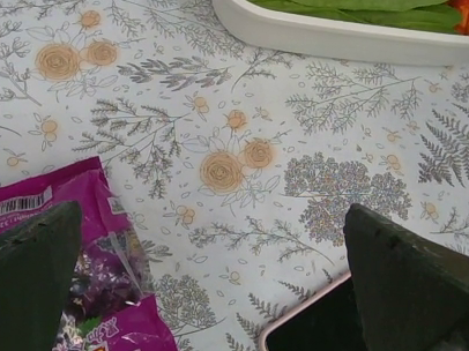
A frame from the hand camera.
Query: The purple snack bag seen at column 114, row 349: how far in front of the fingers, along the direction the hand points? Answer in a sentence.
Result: The gripper's remaining advance to be level with the purple snack bag seen at column 114, row 349 is 0.006 metres.
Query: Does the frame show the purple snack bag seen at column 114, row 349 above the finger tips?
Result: No.
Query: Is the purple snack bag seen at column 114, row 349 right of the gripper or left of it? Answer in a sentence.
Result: Measured against the claw, the purple snack bag seen at column 114, row 349 lies left.
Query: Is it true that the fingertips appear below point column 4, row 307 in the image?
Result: No.
